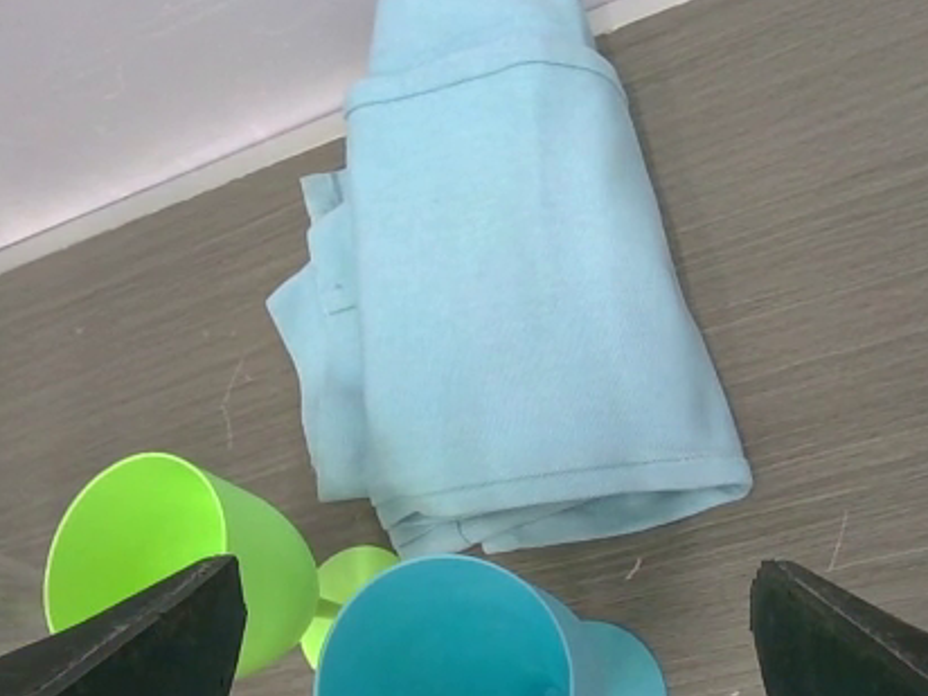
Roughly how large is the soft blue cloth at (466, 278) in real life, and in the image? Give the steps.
Real size ≈ 29.9 cm
Edges: (379, 16), (555, 542)
Apparent size = sqrt((555 - 379)^2 + (542 - 16)^2) = 555 px
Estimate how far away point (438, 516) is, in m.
0.437
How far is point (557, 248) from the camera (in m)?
0.416
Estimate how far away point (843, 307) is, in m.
0.417
